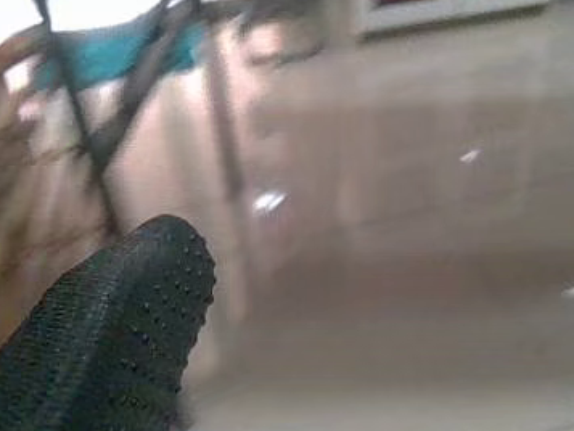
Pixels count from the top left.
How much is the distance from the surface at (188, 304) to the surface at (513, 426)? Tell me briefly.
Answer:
Roughly 93.7 centimetres.
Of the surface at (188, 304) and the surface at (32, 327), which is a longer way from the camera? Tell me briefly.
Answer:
The surface at (188, 304) is the more distant one.
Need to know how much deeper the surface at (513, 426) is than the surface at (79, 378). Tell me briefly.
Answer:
Estimated 85.4 centimetres.
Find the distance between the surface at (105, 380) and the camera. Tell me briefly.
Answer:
That's 7.1 centimetres.
